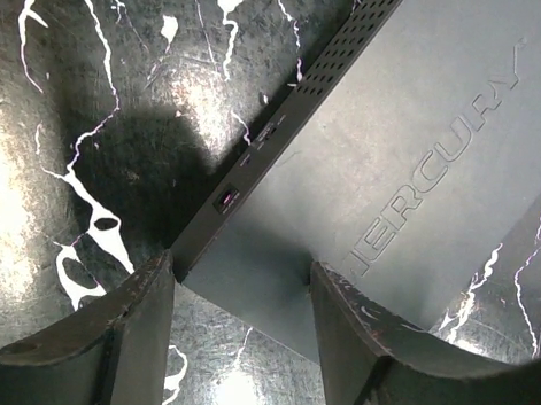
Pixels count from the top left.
Query: what is distance of the spot at (17, 404) to the camera
(1) 4.6 centimeters
(2) 8.1 centimeters
(3) 2.6 centimeters
(4) 1.5 centimeters
Result: 1
Query: How far from the camera would you say the vent strip at (368, 17) is?
(1) 14.5 centimeters
(2) 7.4 centimeters
(3) 55.7 centimeters
(4) 28.5 centimeters
Result: 1
Query: I need to know which of the spot at (302, 8) and the spot at (516, 379) is farther from the camera.
(1) the spot at (516, 379)
(2) the spot at (302, 8)
Result: 2
